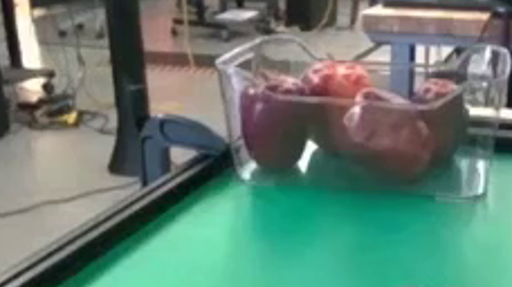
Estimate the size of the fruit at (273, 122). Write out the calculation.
True size ≈ 8.2 cm
Edges: (273, 77), (273, 169)
Apparent size = 169 - 77 = 92 px
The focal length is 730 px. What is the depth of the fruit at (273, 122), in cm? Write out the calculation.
Depth = focal length · true size / apparent size = 730 · 8.2 / 92 = 65.1 cm
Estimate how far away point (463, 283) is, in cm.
49.0
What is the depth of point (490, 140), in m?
0.64
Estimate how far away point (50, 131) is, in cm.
395.6
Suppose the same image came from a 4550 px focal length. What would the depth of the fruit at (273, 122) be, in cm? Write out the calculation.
Depth = focal length · true size / apparent size = 4550 · 8.2 / 92 = 405.5 cm
